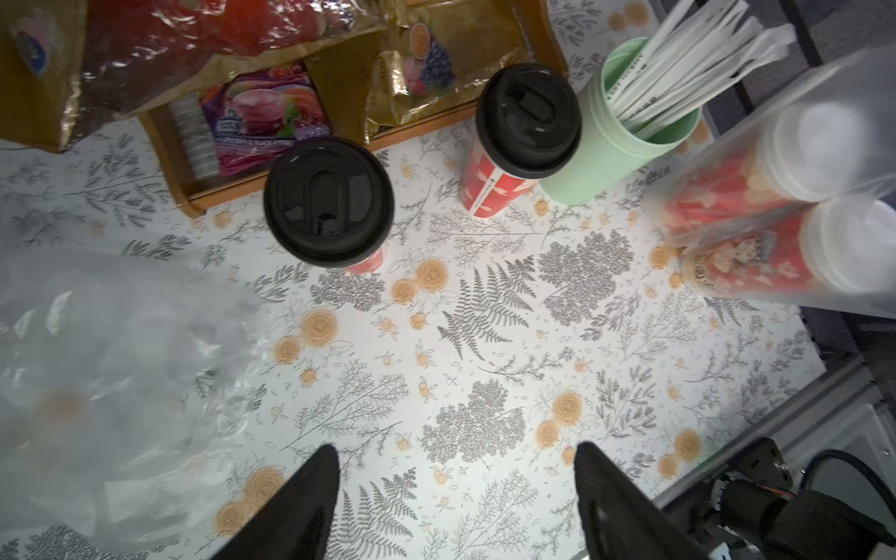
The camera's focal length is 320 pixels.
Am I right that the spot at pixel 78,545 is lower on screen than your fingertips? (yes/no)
Yes.
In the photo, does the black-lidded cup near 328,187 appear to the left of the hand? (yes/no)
Yes.
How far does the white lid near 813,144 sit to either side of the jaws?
32.6 centimeters to the right.
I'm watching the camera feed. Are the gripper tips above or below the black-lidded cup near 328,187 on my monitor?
Below.
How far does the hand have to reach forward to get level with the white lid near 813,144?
Roughly 24.0 centimeters.
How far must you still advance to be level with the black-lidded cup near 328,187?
Roughly 15.1 centimeters.
